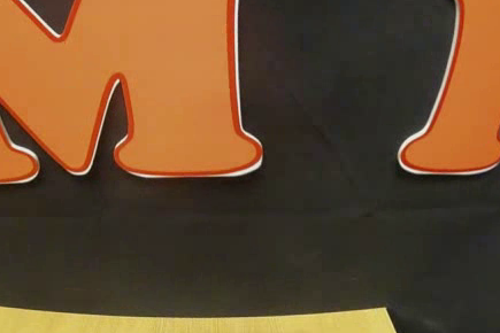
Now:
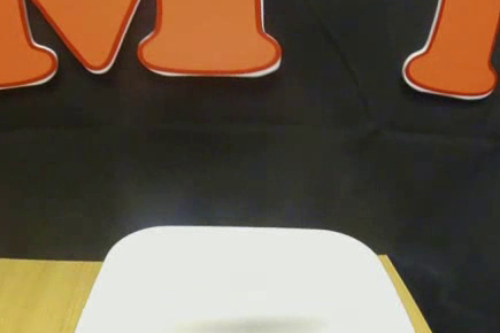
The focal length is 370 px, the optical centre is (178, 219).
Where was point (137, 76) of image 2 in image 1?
[118, 175]
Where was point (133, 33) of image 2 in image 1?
[108, 137]
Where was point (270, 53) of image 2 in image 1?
[251, 152]
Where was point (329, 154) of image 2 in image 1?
[320, 234]
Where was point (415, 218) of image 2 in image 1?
[413, 279]
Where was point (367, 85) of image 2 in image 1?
[359, 172]
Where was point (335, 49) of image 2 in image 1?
[323, 139]
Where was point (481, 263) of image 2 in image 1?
[479, 317]
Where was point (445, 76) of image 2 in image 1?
[446, 155]
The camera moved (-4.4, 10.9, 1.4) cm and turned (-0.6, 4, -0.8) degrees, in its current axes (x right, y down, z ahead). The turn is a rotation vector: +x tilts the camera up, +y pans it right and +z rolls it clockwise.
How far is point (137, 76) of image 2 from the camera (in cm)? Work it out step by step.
In image 1: (118, 175)
Lens distortion: too large to triangulate
Estimated depth ≈ 34.9 cm
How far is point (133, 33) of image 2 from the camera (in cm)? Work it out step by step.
In image 1: (108, 137)
Lens distortion: too large to triangulate
Estimated depth ≈ 31.0 cm
